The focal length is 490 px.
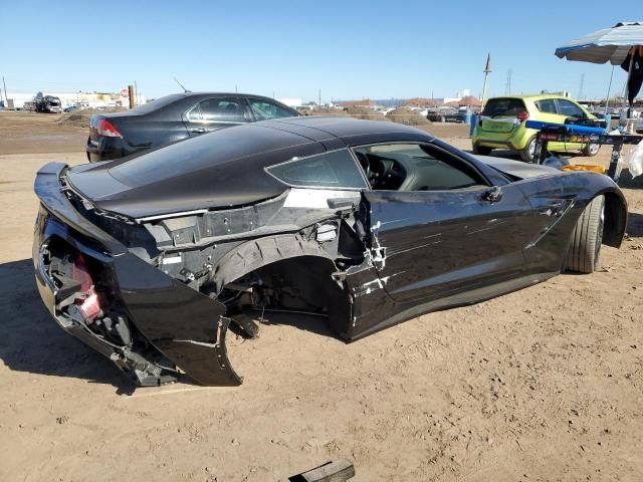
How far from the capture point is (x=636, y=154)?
6410mm

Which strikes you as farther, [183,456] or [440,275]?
[440,275]

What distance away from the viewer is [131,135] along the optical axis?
6.23m

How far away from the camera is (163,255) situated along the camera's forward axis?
2350 mm

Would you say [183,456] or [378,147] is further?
[378,147]

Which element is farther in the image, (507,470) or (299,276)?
(299,276)

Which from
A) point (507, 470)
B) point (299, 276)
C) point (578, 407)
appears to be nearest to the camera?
point (507, 470)

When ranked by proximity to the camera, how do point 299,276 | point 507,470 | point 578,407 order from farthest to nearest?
point 299,276 > point 578,407 > point 507,470

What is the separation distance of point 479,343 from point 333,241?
47.7 inches

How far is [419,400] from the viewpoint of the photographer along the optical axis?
8.62ft

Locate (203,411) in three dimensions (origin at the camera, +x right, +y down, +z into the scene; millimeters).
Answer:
(-603, 870, 2484)

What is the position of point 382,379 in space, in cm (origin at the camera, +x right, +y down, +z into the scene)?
(35, 80, 281)

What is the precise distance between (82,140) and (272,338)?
16098 millimetres

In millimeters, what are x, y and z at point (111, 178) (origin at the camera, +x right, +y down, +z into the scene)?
(-1286, -384, 2969)

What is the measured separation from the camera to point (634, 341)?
323 cm

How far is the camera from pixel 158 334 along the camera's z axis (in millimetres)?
2285

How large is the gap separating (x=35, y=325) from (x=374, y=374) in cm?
228

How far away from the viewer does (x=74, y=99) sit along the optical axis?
67.5 meters

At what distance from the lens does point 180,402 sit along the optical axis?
2553 millimetres

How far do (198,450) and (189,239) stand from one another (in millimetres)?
985

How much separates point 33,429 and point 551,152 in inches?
450

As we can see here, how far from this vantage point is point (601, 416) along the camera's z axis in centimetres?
250

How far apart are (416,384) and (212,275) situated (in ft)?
4.26
